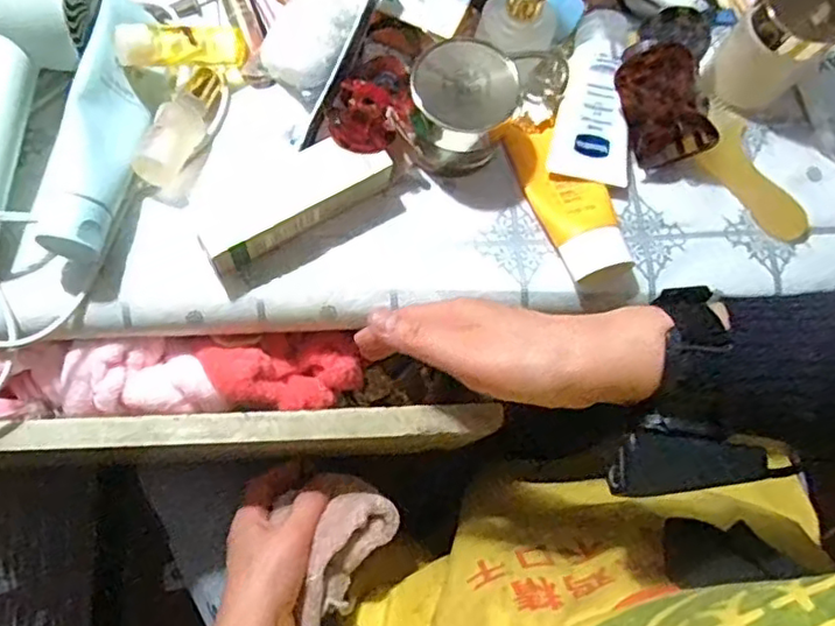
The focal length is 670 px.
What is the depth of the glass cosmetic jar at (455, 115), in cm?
42.5
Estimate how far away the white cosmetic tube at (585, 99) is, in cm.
44.3
